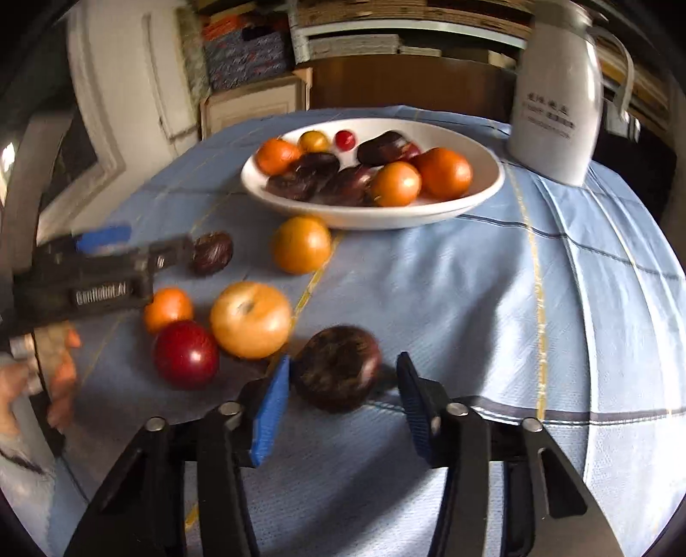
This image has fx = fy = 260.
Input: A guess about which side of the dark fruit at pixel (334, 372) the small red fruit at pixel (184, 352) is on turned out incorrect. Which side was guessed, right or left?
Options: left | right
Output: right
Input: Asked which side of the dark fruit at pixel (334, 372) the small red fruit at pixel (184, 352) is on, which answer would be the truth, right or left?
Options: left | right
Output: left
